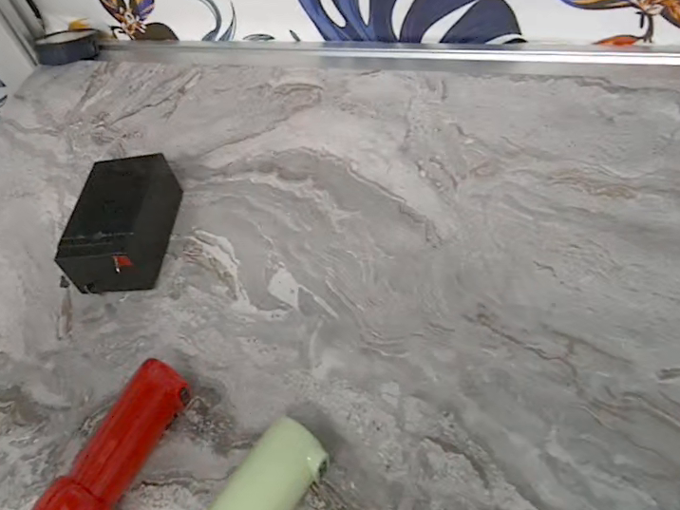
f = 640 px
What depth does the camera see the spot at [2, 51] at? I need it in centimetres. 76.4
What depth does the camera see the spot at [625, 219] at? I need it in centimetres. 43.2
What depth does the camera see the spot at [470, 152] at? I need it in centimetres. 49.6
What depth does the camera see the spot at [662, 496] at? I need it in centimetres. 33.5
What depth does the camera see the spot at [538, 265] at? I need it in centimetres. 42.5
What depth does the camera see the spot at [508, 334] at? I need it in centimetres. 40.3
